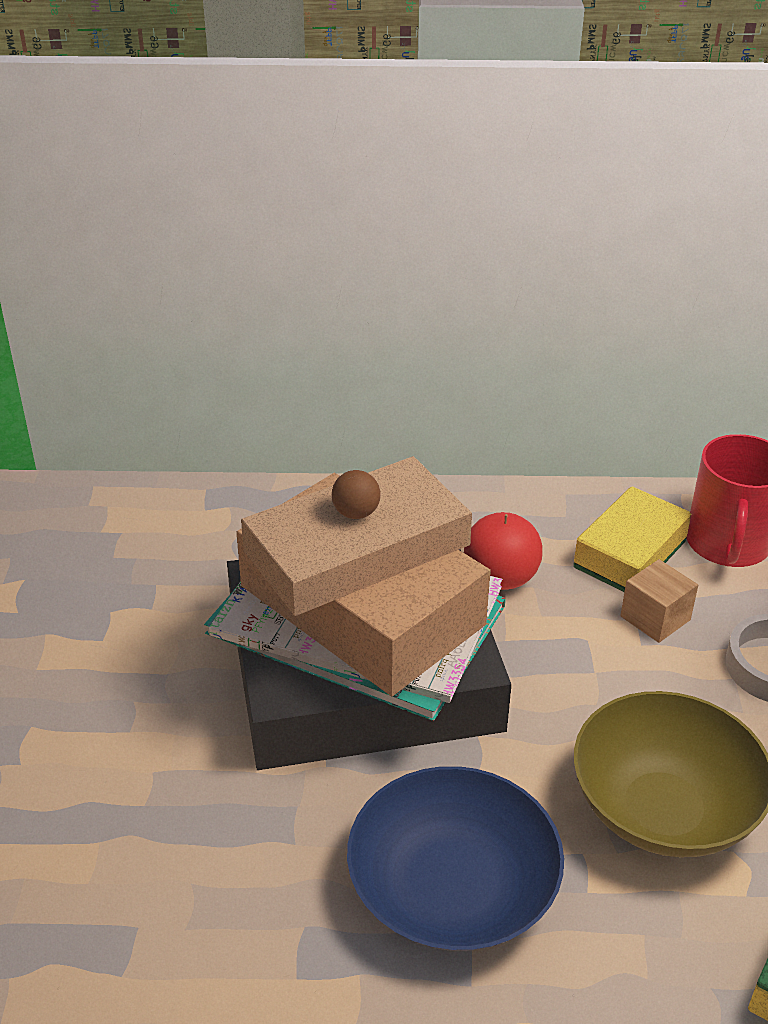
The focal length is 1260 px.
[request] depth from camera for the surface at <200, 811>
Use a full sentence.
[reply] Relative to the camera, the surface at <200, 811> sits at a depth of 102.8 centimetres.
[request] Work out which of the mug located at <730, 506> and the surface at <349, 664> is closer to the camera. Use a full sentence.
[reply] Weighing the mug located at <730, 506> against the surface at <349, 664> for camera distance, the nearer is the surface at <349, 664>.
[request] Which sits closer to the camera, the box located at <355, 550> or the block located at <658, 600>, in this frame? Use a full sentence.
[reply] In this photo, of the box located at <355, 550> and the block located at <658, 600>, the one closer to the camera is the box.
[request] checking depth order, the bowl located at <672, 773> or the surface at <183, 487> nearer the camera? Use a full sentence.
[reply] Of the two, the bowl located at <672, 773> and the surface at <183, 487>, the one nearest the camera is the bowl located at <672, 773>.
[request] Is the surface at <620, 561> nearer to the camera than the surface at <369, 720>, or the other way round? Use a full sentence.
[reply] Between the surface at <369, 720> and the surface at <620, 561>, the lens is nearest to the surface at <369, 720>.
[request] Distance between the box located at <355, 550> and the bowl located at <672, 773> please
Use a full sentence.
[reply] The distance from the box located at <355, 550> to the bowl located at <672, 773> is 33.0 centimetres.
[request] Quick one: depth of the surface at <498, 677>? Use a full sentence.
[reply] The surface at <498, 677> lies at roughly 106.0 centimetres from the camera.
